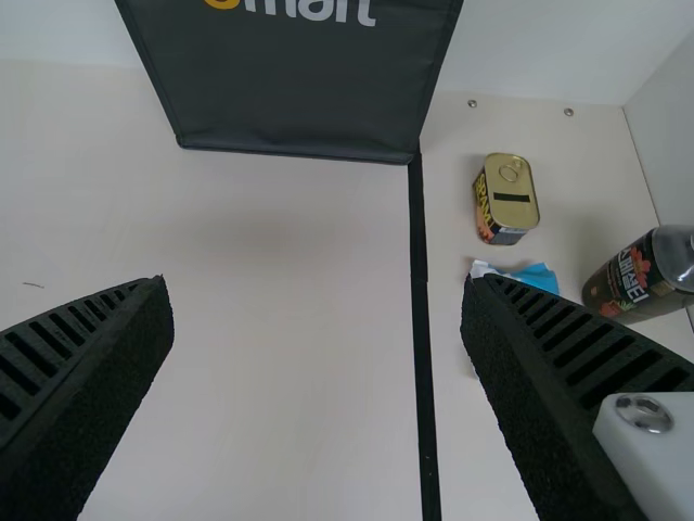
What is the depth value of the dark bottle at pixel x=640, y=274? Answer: About 38.7 centimeters.
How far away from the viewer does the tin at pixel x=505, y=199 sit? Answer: About 47.0 centimeters.
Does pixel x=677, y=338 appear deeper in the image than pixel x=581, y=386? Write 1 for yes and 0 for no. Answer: 1
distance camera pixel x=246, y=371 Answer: About 41.9 centimeters.
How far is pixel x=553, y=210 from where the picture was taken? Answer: About 52.4 centimeters.
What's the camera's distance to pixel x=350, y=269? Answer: About 47.2 centimeters.
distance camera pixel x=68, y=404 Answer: About 7.0 centimeters.
